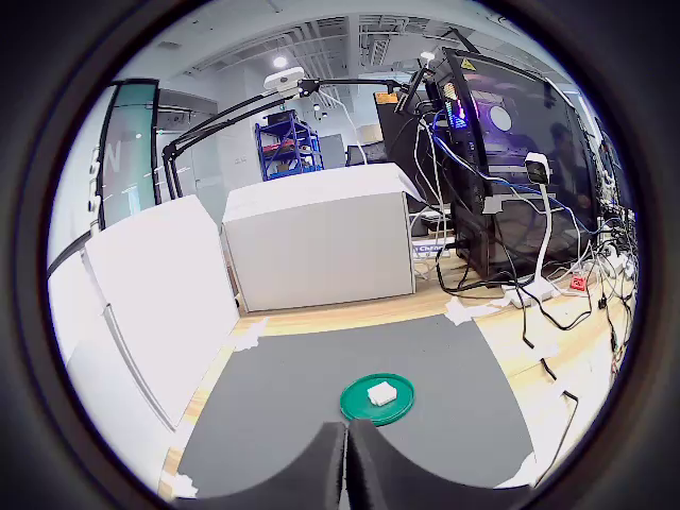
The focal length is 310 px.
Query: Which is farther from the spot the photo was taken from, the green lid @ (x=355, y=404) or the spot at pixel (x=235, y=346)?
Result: The spot at pixel (x=235, y=346)
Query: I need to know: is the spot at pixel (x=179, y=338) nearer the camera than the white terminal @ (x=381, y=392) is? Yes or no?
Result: No
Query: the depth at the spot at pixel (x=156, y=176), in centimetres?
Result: 264.7 cm
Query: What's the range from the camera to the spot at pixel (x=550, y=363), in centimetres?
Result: 25.5 cm
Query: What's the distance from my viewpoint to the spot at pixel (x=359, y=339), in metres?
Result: 0.440 m
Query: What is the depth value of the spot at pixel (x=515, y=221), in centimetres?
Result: 45.8 cm
